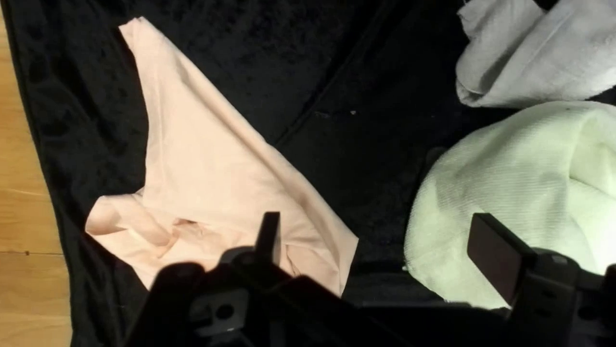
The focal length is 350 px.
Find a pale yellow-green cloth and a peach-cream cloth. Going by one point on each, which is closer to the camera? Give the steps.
Pale yellow-green cloth: at (491, 183), depth ≈ 27.2 cm
Peach-cream cloth: at (207, 154), depth ≈ 32.0 cm
Depths: 27.2 < 32.0
Closer: pale yellow-green cloth
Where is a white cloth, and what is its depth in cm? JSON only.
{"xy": [539, 58], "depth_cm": 27.8}
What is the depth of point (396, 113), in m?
0.333
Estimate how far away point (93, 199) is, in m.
0.351
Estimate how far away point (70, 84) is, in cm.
32.8
